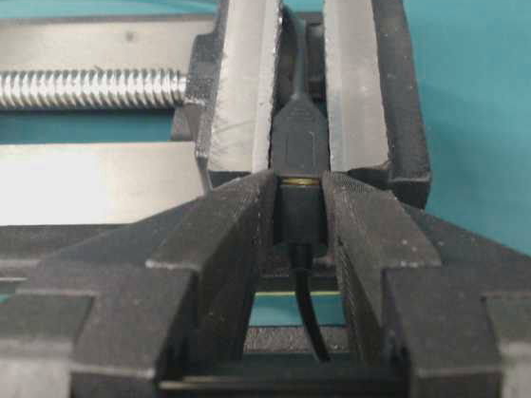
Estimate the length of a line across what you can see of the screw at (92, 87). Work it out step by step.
Real size ≈ 1.5 cm
Endpoints: (92, 70), (93, 108)
Apparent size = √((93 − 92)² + (108 − 70)²) = 38 px
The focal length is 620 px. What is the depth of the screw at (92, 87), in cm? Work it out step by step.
Depth = focal length × real size ÷ apparent size = 620 × 1.5 ÷ 38 = 24.5 cm
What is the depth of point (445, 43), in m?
0.325
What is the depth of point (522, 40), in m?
0.324
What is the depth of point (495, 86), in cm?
29.8
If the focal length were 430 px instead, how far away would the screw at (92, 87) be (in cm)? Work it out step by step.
Depth = focal length × real size ÷ apparent size = 430 × 1.5 ÷ 38 = 17.0 cm
